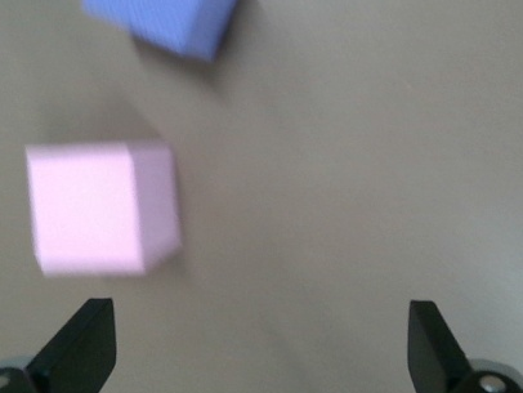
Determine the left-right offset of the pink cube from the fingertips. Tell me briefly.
I'd say 3.6 inches to the left.

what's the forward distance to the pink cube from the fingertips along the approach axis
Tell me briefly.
Estimated 4.0 inches.

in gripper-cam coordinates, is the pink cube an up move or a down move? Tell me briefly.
Up.

